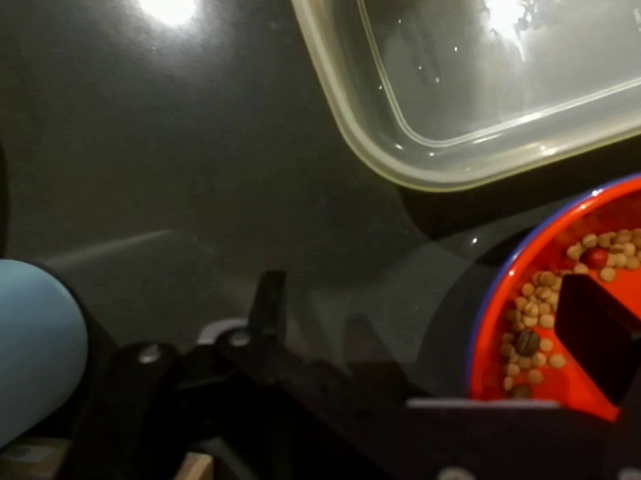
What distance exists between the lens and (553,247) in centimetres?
19.1

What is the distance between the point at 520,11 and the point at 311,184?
10.6cm

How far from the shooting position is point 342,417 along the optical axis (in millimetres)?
84

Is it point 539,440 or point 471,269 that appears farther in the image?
point 471,269

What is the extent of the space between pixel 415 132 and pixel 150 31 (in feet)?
0.386

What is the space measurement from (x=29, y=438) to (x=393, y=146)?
19.6cm

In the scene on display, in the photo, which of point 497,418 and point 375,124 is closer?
point 497,418

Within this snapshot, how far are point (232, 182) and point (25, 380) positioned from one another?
0.351ft

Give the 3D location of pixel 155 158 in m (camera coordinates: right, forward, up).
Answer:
(-0.070, 0.217, 0.035)

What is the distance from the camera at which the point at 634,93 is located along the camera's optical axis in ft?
0.632

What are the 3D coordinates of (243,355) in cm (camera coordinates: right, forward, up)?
(-1.6, 11.0, -2.5)

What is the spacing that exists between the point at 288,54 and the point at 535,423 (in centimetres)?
16.8

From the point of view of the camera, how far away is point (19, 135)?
22.3cm

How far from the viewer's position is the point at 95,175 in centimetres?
22.1

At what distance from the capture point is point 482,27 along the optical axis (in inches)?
7.80

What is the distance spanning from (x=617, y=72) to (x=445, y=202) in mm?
82

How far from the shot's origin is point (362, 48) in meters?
0.203

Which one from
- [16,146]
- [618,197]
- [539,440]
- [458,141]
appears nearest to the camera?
[539,440]

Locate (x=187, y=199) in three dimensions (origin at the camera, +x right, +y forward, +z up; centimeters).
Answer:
(-5.7, 21.8, 1.7)

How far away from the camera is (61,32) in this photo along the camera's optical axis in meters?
0.216

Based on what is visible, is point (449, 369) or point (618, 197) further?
point (449, 369)

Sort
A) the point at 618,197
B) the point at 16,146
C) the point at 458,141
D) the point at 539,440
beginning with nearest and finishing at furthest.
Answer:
the point at 539,440, the point at 618,197, the point at 458,141, the point at 16,146

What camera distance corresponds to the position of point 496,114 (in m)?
0.200
